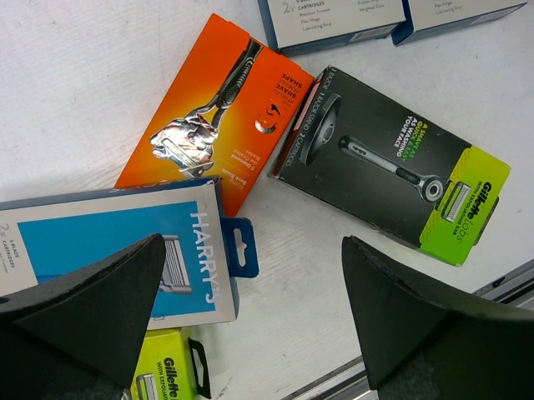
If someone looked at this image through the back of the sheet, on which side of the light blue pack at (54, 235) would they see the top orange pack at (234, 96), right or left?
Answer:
Left.
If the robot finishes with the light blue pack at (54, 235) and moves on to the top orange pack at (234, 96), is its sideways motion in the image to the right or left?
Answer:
Right.
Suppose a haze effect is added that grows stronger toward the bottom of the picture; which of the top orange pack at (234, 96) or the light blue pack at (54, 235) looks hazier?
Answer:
The light blue pack.
